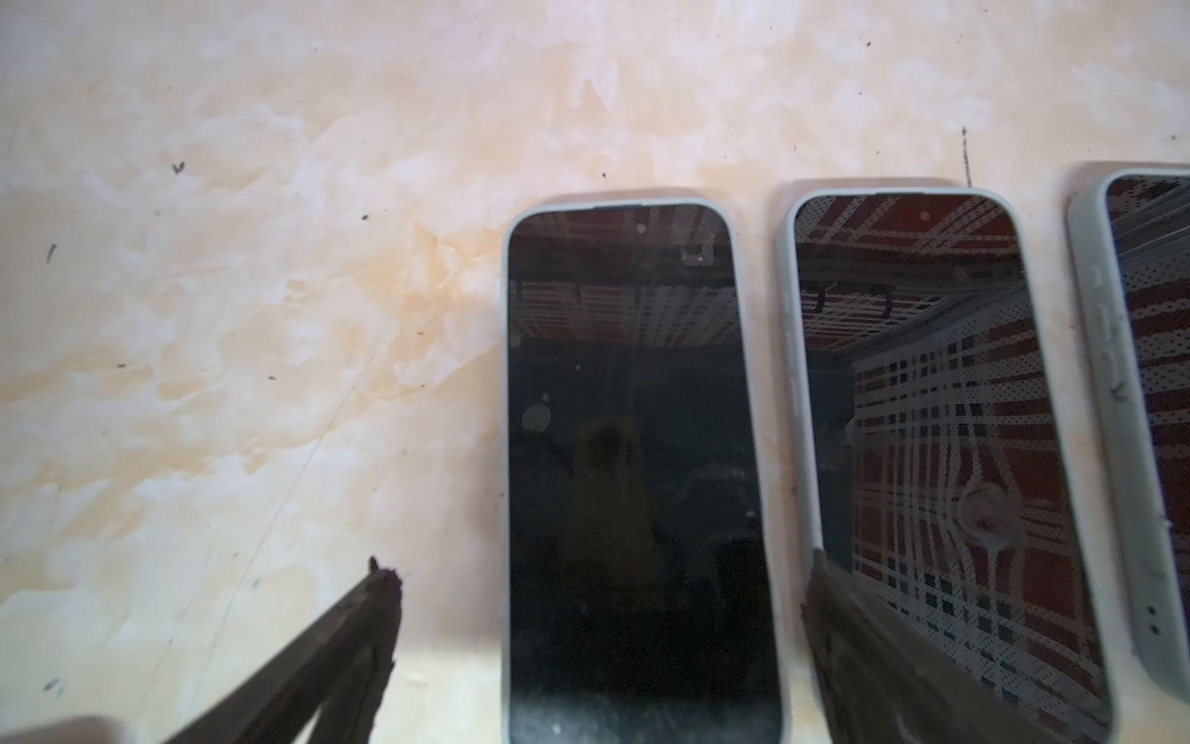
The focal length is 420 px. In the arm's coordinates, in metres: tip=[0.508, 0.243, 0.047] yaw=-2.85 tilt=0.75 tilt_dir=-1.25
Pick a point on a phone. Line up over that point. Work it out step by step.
Phone: at (638, 649)
Going straight down, the gripper lands at: (600, 584)
Offset right in the image: about 0.010 m
Offset up in the image: about -0.016 m
Image right, in the arm's axes = (cos(yaw), sin(yaw)) = (cos(-2.85), sin(-2.85)) = (-0.958, -0.287)
Image up, in the arm's axes = (-sin(yaw), cos(yaw)) = (0.287, -0.958)
Move = offset right * image right + offset up * image up = 0.010 * (-0.958, -0.287) + (-0.016) * (0.287, -0.958) = (-0.014, 0.012) m
Target = tip + move = (0.508, 0.243) + (-0.014, 0.012) = (0.494, 0.255) m
Distance to move = sqrt((-0.014)^2 + 0.012^2) = 0.018 m
Lined up already (within 0.02 m)? 0.018 < 0.02, so yes
